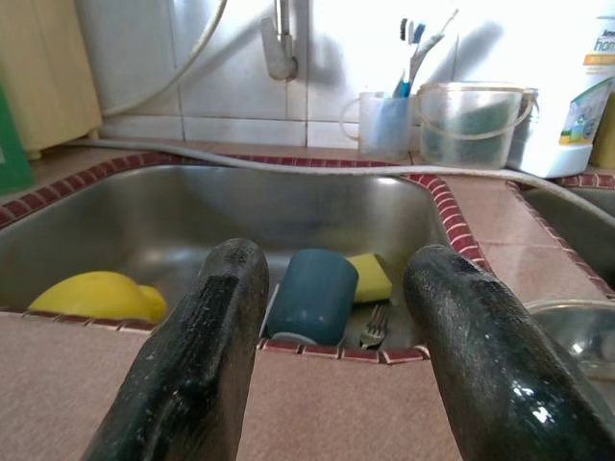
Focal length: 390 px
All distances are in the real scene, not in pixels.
Going straight from the spot at (x=338, y=353) to the spot at (x=570, y=24) covers 41.3 centimetres.
Of the spot at (x=330, y=56) and the spot at (x=570, y=24), the camera is closer to the spot at (x=570, y=24).
The z-distance from the camera to the spot at (x=197, y=251) is 54.8 centimetres.
Measured from the camera, the spot at (x=71, y=284) is 33.5 centimetres away.
